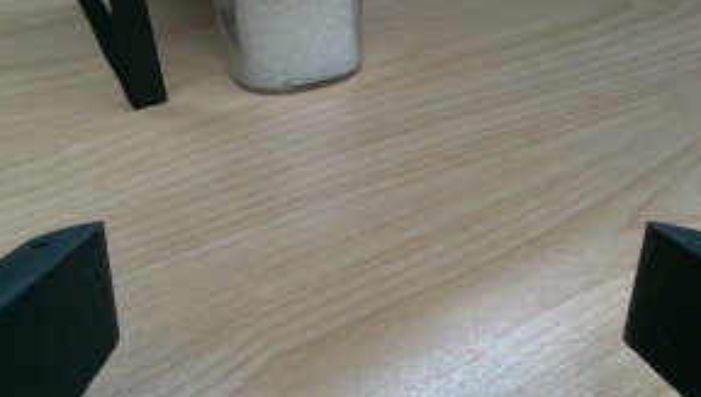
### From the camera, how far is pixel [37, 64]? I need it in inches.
Around 12.7 inches

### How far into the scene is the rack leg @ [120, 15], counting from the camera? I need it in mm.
Around 249 millimeters

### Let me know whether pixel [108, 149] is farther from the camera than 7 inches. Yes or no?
Yes

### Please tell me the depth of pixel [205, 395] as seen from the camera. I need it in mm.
Around 150 millimeters

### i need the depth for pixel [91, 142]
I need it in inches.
Around 10.0 inches

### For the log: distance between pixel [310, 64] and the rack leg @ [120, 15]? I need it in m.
Around 0.097 meters

